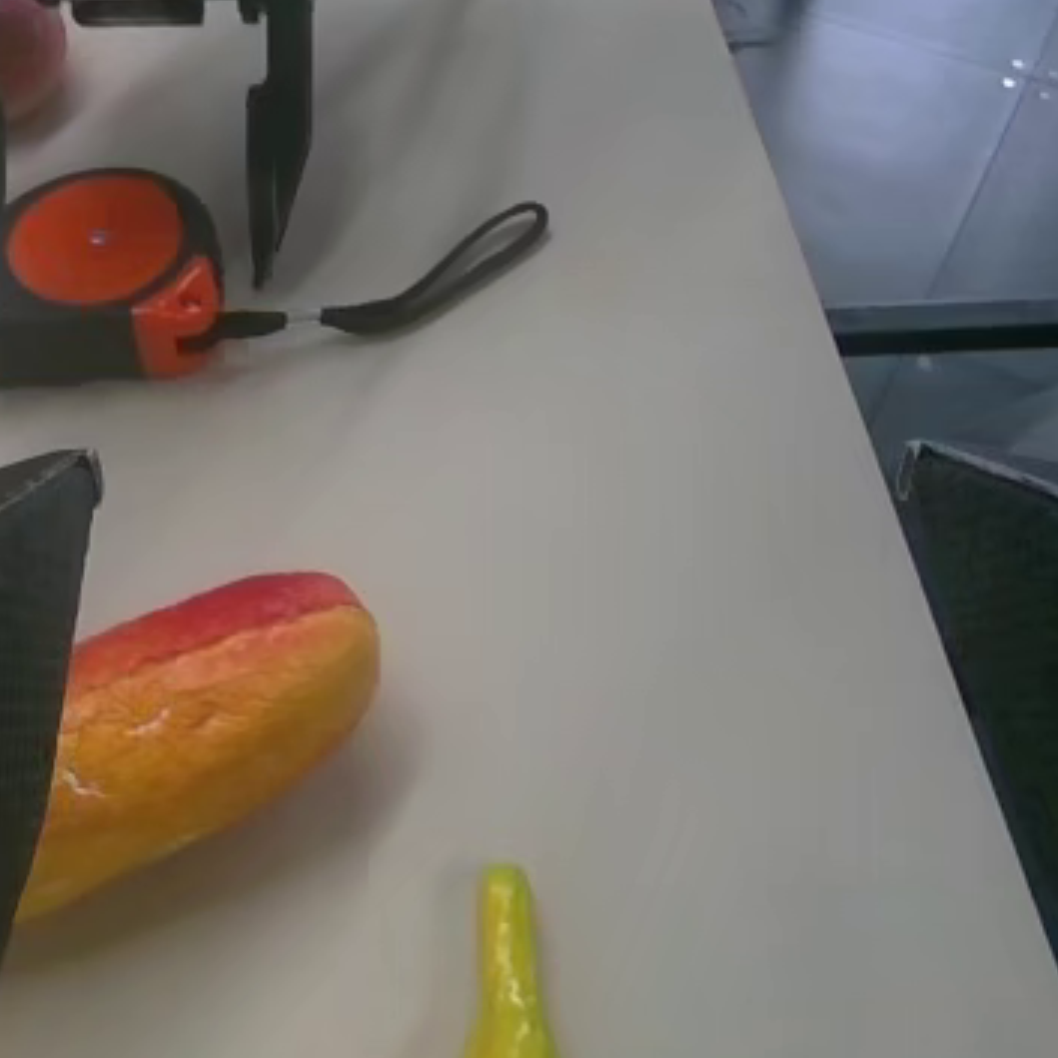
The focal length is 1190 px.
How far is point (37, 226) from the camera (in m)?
0.30
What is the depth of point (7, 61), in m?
0.33
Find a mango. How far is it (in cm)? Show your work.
Position in the image: (220, 696)
Edges: (126, 624), (223, 827)
Size in the image = √((223 − 126)² + (827 − 624)²) = 225 px
Physical size ≈ 4.0 cm
Depth = focal length × physical size ÷ size in the image = 1190 × 4.0 ÷ 225 = 21.2 cm
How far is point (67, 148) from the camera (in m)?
0.36
